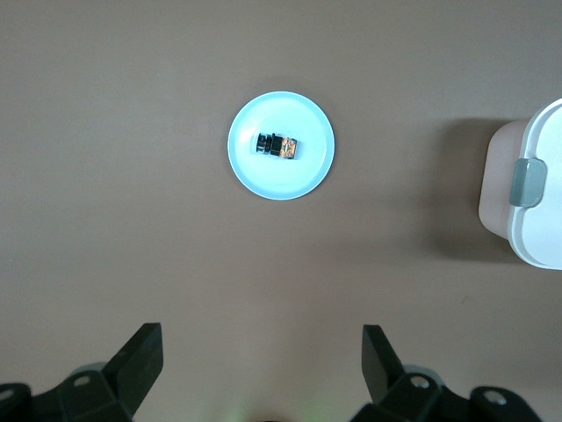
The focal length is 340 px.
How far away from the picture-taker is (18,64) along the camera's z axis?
1.962ft

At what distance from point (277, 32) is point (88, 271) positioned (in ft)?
1.861

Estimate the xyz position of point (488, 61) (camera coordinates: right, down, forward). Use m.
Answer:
(0.351, -0.262, 0.578)

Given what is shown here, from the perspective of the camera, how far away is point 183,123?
60.8cm

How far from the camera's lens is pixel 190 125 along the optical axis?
608 millimetres

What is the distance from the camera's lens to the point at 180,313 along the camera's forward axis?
2.199 ft

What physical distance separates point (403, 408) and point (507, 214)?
500mm

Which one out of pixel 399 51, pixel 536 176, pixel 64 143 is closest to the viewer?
pixel 536 176

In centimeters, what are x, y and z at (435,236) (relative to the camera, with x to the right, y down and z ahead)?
(28.2, 4.1, 63.1)

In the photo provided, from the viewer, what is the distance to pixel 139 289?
664 millimetres

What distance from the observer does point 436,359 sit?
0.673 metres

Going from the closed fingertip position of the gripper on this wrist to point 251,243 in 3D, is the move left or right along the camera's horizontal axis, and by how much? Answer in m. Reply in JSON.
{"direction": "left", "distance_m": 0.050}

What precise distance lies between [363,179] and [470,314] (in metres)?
0.338

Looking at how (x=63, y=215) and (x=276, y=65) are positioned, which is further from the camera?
(x=63, y=215)

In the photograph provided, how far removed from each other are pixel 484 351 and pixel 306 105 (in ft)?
1.927

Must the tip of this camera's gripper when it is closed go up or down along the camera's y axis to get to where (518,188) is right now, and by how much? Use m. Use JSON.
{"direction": "up", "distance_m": 0.098}

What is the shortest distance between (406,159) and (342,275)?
0.797 feet

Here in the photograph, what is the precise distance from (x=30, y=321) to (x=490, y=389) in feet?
2.732

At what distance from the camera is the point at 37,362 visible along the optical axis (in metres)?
0.696

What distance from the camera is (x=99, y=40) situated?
588 mm

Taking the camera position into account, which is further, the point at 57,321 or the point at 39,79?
the point at 57,321

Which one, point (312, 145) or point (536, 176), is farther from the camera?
point (312, 145)

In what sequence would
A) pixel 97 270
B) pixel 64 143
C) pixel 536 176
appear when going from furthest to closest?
pixel 97 270 > pixel 64 143 > pixel 536 176

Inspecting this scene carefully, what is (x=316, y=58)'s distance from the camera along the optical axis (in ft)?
1.916

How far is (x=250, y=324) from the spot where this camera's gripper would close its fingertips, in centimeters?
53.2

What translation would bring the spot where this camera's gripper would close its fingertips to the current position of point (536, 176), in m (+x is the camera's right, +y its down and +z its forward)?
(0.351, -0.114, 0.290)

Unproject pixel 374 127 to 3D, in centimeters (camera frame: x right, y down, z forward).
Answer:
(16.0, -15.4, 60.1)
